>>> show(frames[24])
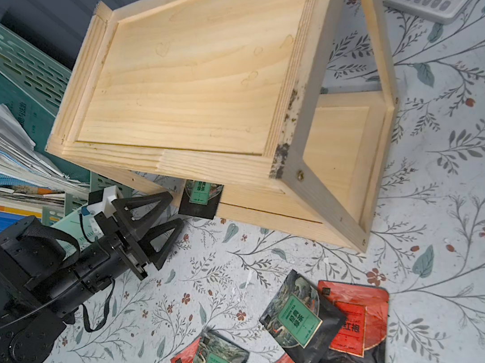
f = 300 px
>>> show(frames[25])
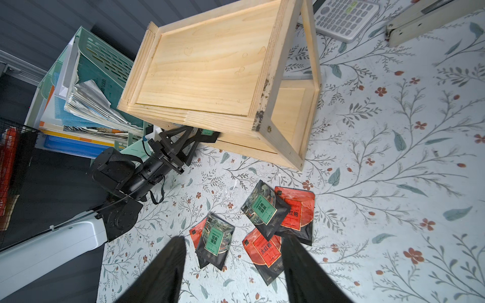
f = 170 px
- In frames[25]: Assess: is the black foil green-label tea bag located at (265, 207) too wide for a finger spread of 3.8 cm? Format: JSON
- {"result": true}
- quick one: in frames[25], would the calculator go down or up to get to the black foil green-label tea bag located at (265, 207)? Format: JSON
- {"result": "down"}
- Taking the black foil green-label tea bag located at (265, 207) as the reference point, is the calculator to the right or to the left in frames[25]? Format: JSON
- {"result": "right"}
